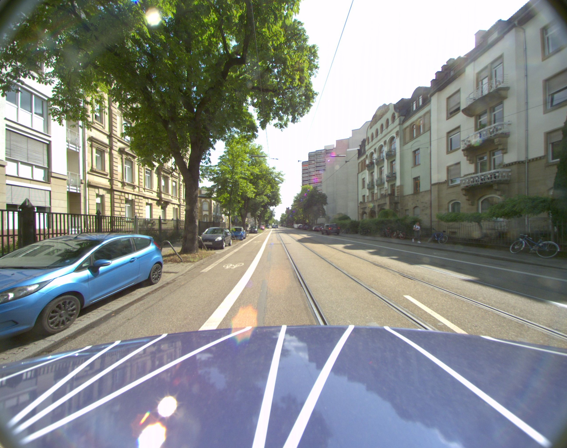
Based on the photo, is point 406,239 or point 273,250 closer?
point 273,250

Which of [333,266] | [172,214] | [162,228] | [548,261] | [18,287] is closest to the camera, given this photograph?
[18,287]

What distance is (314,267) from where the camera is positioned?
7.68 metres

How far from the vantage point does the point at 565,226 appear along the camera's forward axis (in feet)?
27.2

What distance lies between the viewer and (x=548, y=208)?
9.32 metres

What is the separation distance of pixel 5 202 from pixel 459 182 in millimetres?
33691

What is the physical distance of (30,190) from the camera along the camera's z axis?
11.6m

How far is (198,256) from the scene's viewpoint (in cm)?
968

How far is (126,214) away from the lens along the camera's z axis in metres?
19.4

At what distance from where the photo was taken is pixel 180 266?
8060 millimetres

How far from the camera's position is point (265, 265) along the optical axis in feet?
26.7

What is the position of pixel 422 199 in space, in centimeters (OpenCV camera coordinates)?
(1661, -319, 2393)

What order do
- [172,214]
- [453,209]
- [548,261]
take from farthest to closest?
[172,214] → [453,209] → [548,261]

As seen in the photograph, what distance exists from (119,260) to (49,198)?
13726 millimetres

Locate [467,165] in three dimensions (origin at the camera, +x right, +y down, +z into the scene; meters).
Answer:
(16.50, -5.45, 17.98)

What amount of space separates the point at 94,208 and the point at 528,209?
27704 millimetres

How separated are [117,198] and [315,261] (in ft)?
62.2

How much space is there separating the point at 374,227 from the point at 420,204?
21.8 feet

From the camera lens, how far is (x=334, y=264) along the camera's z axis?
819cm

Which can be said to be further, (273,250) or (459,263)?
(273,250)

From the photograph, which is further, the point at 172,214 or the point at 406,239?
the point at 172,214

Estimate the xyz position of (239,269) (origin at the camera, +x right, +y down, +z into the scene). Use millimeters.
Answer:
(-1731, 1680, 7710)

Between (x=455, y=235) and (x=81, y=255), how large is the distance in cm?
2681
